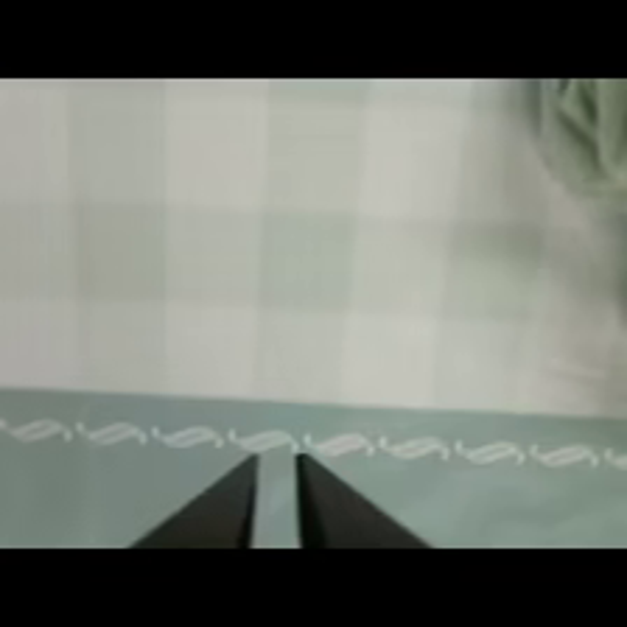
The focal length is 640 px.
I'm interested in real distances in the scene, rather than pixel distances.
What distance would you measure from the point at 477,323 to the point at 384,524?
17.6 cm

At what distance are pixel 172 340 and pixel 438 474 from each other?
0.484 ft

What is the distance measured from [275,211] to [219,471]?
131mm

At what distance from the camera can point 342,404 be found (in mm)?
310

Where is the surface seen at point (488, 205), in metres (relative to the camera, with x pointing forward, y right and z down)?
(0.278, 0.094, -0.062)

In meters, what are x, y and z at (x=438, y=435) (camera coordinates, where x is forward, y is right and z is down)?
(0.315, 0.081, 0.043)

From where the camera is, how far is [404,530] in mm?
142

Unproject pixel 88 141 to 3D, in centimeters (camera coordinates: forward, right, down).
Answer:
(26.9, -7.7, -8.7)

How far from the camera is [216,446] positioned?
316 millimetres

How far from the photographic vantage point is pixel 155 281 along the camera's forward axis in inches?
11.43

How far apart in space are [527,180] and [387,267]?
6.8 cm

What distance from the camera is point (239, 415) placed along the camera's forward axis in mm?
311

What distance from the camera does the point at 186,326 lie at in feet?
0.974

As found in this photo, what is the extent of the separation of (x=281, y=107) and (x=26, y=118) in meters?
0.105

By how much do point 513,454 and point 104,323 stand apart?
0.683 ft

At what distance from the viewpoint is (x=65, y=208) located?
0.916 ft

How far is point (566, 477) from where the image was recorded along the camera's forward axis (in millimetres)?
322

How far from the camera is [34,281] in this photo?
0.951 feet
